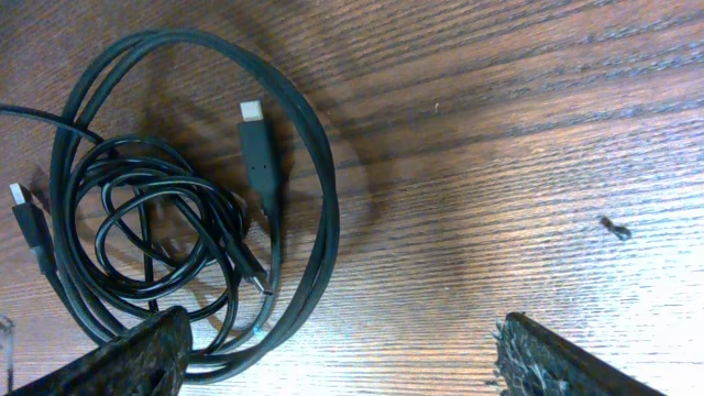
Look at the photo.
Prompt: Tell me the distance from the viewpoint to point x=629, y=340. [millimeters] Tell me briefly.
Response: Depth: 103 mm.

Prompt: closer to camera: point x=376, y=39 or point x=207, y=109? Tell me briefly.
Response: Should be point x=376, y=39.

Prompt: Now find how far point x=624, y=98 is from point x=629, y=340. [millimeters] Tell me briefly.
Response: Around 69 mm.

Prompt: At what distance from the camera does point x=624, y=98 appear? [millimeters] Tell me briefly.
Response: The depth is 90 mm.

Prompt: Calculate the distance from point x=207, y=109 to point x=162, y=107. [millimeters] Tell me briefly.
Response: Around 23 mm, point to point.

